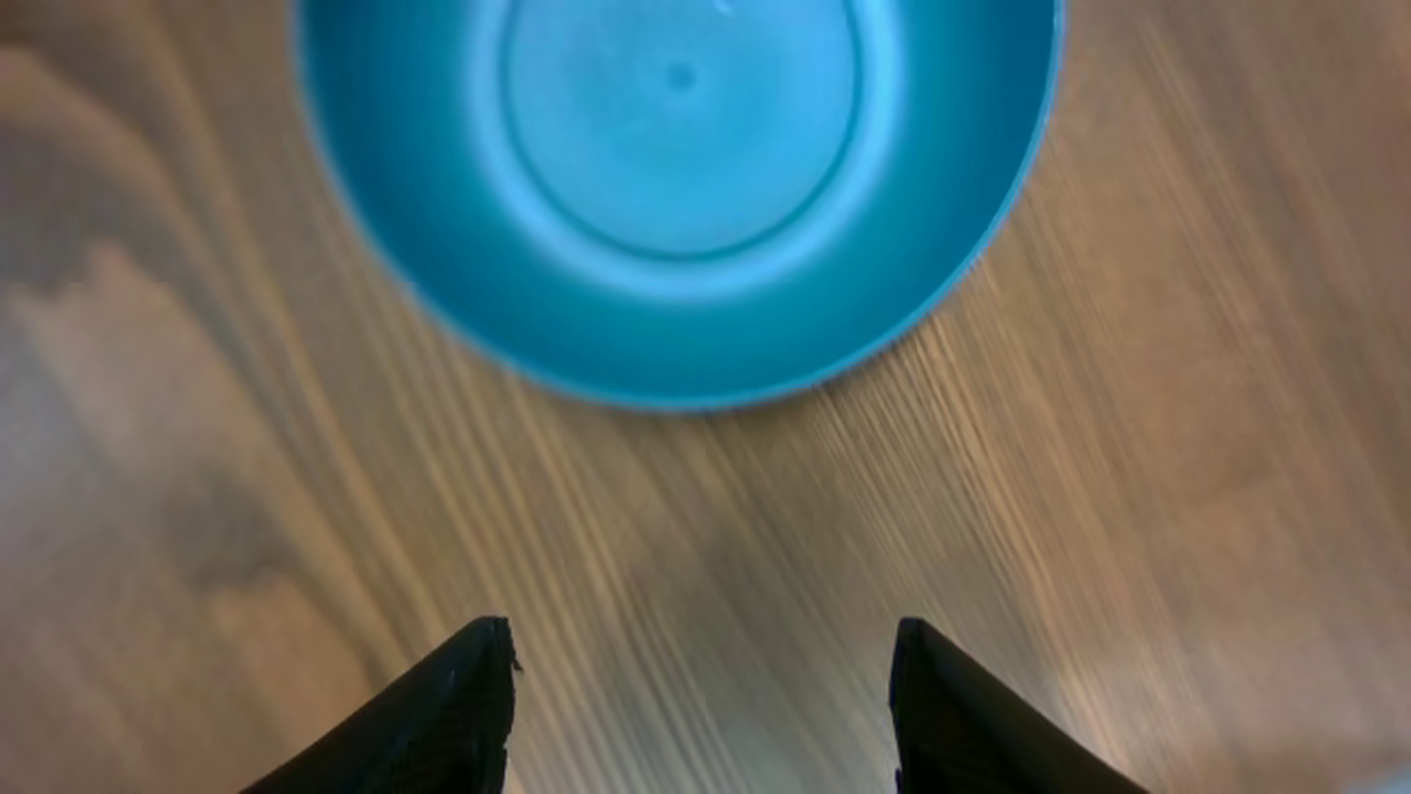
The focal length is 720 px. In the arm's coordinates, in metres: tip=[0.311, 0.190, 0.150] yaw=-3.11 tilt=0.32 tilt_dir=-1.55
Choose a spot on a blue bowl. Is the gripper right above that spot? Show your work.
Blue bowl: at (677, 188)
Spot straight below the gripper: (704, 436)
Error right in the picture ≈ -0.009 m
Error up in the picture ≈ 0.084 m
Picture right, in the arm's axes = (cos(yaw), sin(yaw)) = (cos(-3.11), sin(-3.11)) = (-1.000, -0.032)
Picture up, in the arm's axes = (-sin(yaw), cos(yaw)) = (0.032, -1.000)
Move = error right × picture right + error up × picture up = -0.009 × (-1.000, -0.032) + 0.084 × (0.032, -1.000) = (0.012, -0.084) m
Target = tip + move = (0.311, 0.190) + (0.012, -0.084) = (0.323, 0.106) m
Length of the move = √(0.012² + (-0.084)²) = 0.085 m
Lined up (within 0.02 m)? 0.085 ≥ 0.02, so no
